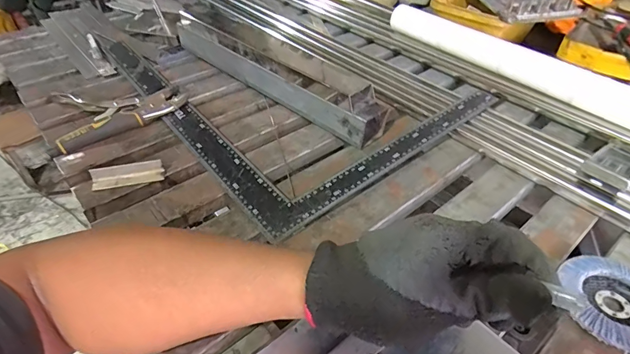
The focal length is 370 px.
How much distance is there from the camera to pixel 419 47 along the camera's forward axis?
747 millimetres

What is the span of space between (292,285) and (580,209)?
368mm

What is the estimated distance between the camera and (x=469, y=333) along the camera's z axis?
32.0cm

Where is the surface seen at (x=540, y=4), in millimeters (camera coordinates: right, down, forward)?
(379, -290, 637)

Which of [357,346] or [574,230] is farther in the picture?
[574,230]

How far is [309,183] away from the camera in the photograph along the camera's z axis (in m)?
0.456

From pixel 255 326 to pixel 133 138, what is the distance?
1.071 ft

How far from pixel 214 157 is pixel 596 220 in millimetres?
458

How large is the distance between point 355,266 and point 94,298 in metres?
0.196

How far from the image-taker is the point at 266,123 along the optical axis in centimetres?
55.8

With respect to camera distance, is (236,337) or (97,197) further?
(97,197)

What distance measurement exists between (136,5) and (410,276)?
86.4 cm

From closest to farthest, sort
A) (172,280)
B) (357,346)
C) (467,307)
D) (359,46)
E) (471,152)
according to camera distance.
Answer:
1. (467,307)
2. (172,280)
3. (357,346)
4. (471,152)
5. (359,46)

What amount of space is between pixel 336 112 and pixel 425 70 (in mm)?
278

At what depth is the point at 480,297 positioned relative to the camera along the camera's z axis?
230 mm

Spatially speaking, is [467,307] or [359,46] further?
[359,46]

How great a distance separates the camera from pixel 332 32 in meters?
0.837

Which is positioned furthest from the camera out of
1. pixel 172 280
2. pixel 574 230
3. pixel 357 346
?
pixel 574 230

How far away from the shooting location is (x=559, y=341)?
1.054 ft

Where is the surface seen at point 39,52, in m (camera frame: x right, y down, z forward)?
(-0.551, -0.250, 0.739)

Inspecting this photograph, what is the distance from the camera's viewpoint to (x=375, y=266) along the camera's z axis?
244 millimetres

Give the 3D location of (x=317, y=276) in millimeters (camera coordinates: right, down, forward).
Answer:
(2, 68, 256)

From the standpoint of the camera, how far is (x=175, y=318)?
27.1cm
